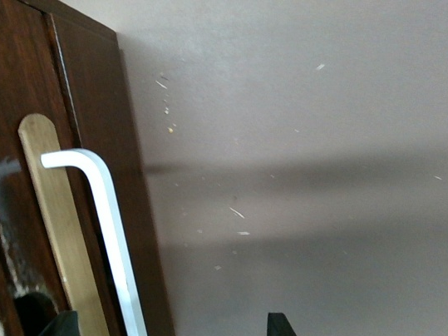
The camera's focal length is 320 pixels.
The brass strip located at column 61, row 250: nearer than 3cm to the end effector's fingertips? Reply YES or NO.
NO
